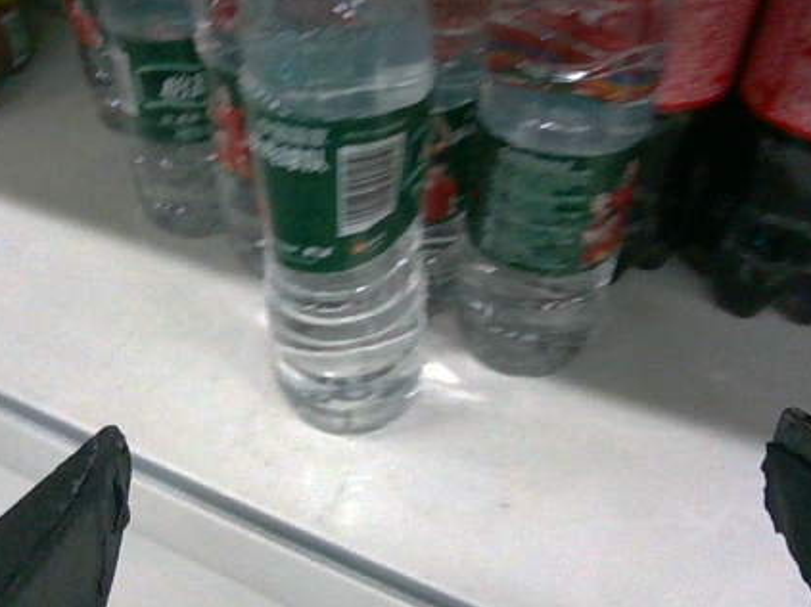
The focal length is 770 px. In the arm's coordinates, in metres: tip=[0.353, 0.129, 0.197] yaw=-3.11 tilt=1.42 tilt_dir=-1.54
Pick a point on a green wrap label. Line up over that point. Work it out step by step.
Green wrap label: at (342, 179)
Going straight down, the gripper lands: below the image
Offset right in the image: about -0.019 m
Offset up in the image: about 0.129 m
Image right, in the arm's axes = (cos(yaw), sin(yaw)) = (cos(-3.11), sin(-3.11)) = (-1.000, -0.032)
Image up, in the arm's axes = (-sin(yaw), cos(yaw)) = (0.032, -1.000)
Move = offset right * image right + offset up * image up = -0.019 * (-1.000, -0.032) + 0.129 * (0.032, -1.000) = (0.023, -0.128) m
Goal = tip + move = (0.353, 0.129) + (0.023, -0.128) = (0.376, 0.001) m
Length of the move = sqrt(0.023^2 + (-0.128)^2) = 0.130 m
Lined up before the move (within 0.02 m)? 0.130 >= 0.02, so no
